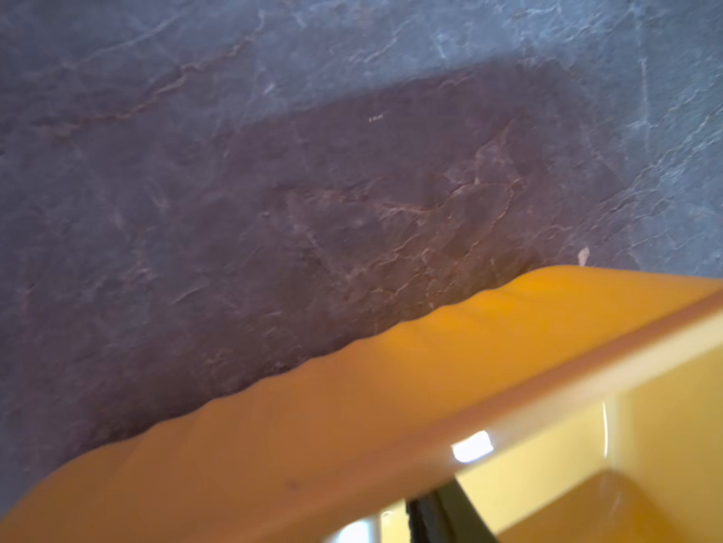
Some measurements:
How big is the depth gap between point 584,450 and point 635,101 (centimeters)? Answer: 2 cm
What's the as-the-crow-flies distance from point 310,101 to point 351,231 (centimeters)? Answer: 4 cm
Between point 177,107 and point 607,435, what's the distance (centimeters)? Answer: 21 cm
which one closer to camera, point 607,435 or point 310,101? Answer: point 310,101
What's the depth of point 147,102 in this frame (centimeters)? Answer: 8 cm
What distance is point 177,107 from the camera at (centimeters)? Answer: 8 cm
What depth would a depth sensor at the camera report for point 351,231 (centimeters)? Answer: 10 cm
